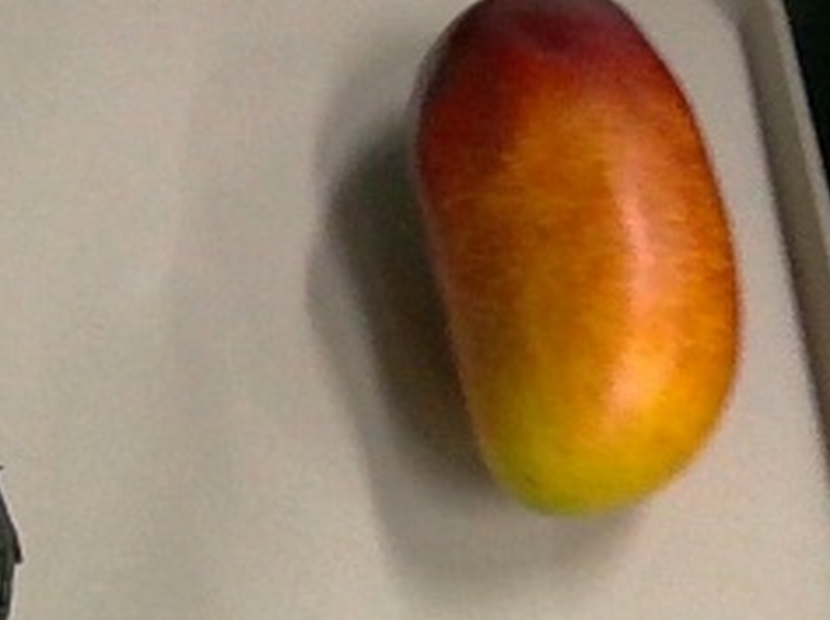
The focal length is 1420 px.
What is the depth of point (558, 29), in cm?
28.7
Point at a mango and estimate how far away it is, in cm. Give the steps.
Position in the image: (565, 180)
Edges: (436, 278), (722, 209)
Span in the image = √((722 - 436)² + (278 - 209)²) = 294 px
True span ≈ 5.6 cm
Depth = focal length × true span / span in the image = 1420 × 5.6 / 294 = 27.0 cm
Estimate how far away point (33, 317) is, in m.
0.30
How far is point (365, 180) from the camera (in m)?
0.33
